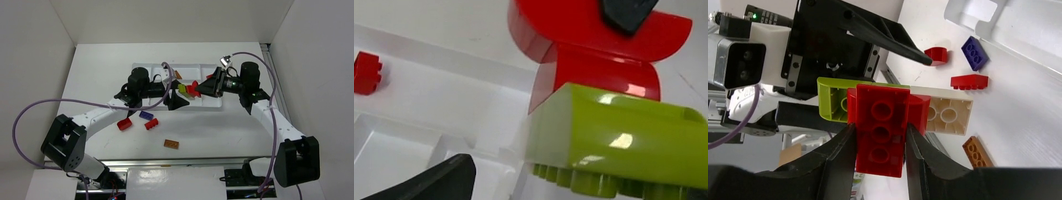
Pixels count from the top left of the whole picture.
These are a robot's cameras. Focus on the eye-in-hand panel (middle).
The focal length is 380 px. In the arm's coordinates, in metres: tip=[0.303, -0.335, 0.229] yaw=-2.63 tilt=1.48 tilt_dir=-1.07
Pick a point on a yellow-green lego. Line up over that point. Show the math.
Yellow-green lego: pixel (622, 145)
Spot straight below the gripper: (565, 166)
Error right in the picture ≈ 0.008 m
Error up in the picture ≈ -0.032 m (measured in the arm's xy plane; from this camera angle, the point appears above the landing spot)
Picture right, in the arm's axes = (cos(yaw), sin(yaw)) = (cos(-2.63), sin(-2.63)) = (-0.872, -0.490)
Picture up, in the arm's axes = (-sin(yaw), cos(yaw)) = (0.490, -0.872)
Move = error right · picture right + error up · picture up = 0.008 · (-0.872, -0.490) + (-0.032) · (0.490, -0.872) = (-0.023, 0.024) m
New position = tip + move = (0.303, -0.335) + (-0.023, 0.024) = (0.280, -0.311) m
Distance to move = √((-0.023)² + 0.024²) = 0.033 m
Lined up already (within 0.02 m)? 0.033 ≥ 0.02, so no
